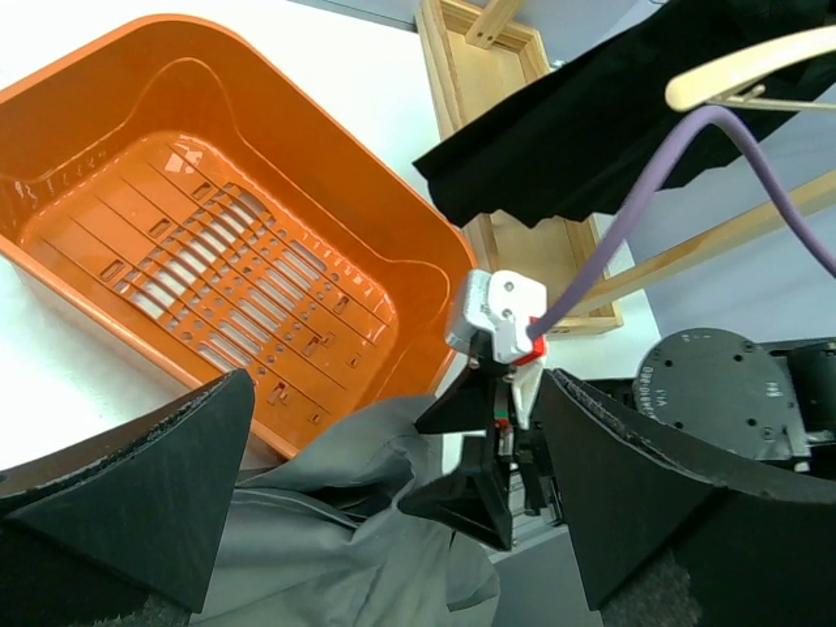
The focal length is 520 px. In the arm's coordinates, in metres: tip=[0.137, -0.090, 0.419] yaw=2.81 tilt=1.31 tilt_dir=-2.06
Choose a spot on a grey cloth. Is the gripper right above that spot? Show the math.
Grey cloth: pixel (320, 549)
Spot straight below the gripper: (200, 473)
Error right in the picture ≈ 0.070 m
Error up in the picture ≈ -0.057 m
Picture right, in the arm's axes = (cos(yaw), sin(yaw)) = (cos(2.81), sin(2.81)) = (-0.946, 0.326)
Picture up, in the arm's axes = (-sin(yaw), cos(yaw)) = (-0.326, -0.946)
Move = error right * picture right + error up * picture up = 0.070 * (-0.946, 0.326) + (-0.057) * (-0.326, -0.946) = (-0.048, 0.077) m
Target = tip + move = (0.137, -0.090) + (-0.048, 0.077) = (0.089, -0.013) m
Distance to move = sqrt((-0.048)^2 + 0.077^2) = 0.091 m
Lined up (within 0.02 m)? 0.091 >= 0.02, so no
